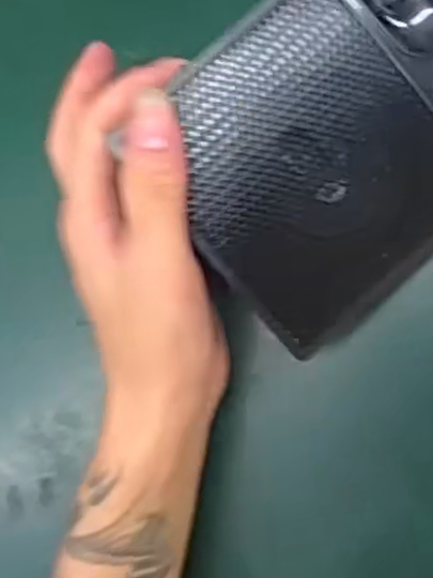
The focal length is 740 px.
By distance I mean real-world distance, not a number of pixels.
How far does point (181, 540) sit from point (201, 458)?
0.04m

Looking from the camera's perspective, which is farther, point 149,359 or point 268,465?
point 268,465

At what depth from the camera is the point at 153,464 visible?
1.014 ft

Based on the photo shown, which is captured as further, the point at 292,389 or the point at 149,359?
the point at 292,389

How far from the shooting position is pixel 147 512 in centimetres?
31.5

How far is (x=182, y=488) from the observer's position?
0.33 metres

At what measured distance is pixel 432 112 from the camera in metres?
0.28

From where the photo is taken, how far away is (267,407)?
1.286 ft

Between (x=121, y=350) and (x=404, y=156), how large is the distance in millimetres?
136

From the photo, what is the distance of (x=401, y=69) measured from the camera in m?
0.28

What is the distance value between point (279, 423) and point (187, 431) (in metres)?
0.09

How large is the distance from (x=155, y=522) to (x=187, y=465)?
1.00 inches

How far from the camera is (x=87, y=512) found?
31.6 centimetres

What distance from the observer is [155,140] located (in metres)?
0.27

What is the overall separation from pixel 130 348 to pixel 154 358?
0.01m

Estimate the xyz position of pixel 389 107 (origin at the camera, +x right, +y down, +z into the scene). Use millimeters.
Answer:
(68, -71, 280)

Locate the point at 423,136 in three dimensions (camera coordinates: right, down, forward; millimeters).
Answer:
(82, -60, 283)

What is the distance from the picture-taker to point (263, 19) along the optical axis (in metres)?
0.28

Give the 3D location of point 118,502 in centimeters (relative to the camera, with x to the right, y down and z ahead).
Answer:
(-3.8, 8.3, 31.2)

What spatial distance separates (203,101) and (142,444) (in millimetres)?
137
